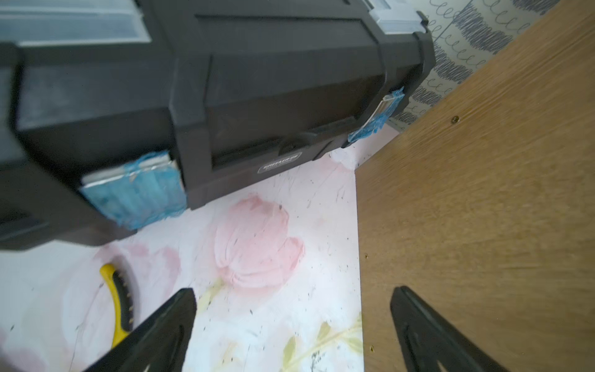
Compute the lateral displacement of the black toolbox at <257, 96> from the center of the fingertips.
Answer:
Left: 0.02 meters
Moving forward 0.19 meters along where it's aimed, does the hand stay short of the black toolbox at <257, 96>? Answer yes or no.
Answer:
No
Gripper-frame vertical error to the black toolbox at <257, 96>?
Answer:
Up: 0.07 meters
